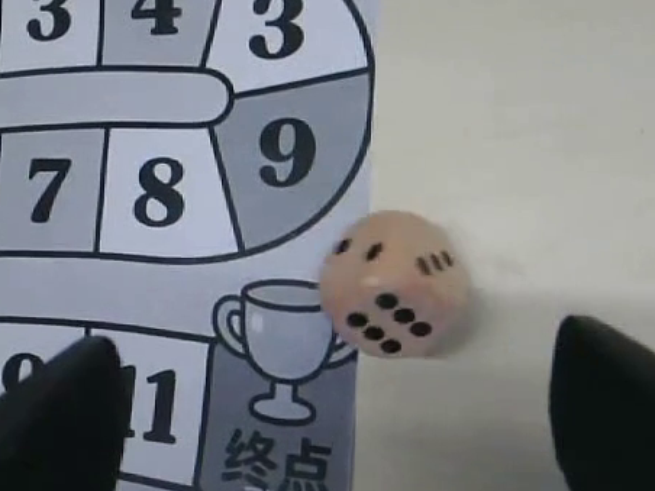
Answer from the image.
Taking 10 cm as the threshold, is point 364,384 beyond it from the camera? Yes
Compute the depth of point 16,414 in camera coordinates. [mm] Roughly 89 mm from the viewpoint.
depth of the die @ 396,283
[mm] Estimated at 179 mm.
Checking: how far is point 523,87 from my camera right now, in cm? It's roughly 20.6 cm from the lens.
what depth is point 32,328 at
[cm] Roughly 25.0 cm from the viewpoint.
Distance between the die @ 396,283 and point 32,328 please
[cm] They're about 14.1 cm apart.
